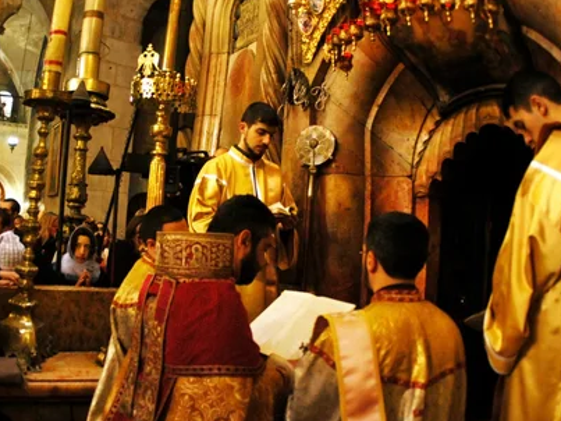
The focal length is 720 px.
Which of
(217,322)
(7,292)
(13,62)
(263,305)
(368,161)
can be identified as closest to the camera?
(217,322)

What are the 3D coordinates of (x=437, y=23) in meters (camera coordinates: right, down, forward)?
(1.24, -1.48, 5.77)

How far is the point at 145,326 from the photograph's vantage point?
8.37 feet

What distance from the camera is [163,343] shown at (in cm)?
247

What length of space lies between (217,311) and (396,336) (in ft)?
2.00

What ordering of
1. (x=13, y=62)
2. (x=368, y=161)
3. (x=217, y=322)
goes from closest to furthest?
(x=217, y=322) → (x=368, y=161) → (x=13, y=62)

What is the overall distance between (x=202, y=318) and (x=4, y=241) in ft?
15.7

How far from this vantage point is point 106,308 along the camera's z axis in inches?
172

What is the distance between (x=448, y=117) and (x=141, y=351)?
4.61 metres

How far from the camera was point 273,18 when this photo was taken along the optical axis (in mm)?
8089

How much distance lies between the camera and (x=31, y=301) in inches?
153

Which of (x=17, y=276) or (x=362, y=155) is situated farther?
(x=362, y=155)

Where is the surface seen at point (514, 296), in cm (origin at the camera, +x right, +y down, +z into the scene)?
(97, 36, 305)

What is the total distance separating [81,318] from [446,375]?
8.38 ft

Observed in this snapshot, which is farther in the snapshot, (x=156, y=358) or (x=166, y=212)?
(x=166, y=212)

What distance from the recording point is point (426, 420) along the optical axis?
8.14ft

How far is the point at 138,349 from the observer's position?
2557 millimetres

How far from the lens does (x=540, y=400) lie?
306 centimetres

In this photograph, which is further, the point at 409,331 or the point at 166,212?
the point at 166,212

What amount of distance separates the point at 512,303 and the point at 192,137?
7.88 m

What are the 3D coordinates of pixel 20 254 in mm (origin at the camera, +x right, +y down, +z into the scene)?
(-2451, 412, 6605)

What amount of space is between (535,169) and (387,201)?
3.52 meters

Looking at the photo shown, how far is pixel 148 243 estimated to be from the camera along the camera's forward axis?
3282mm
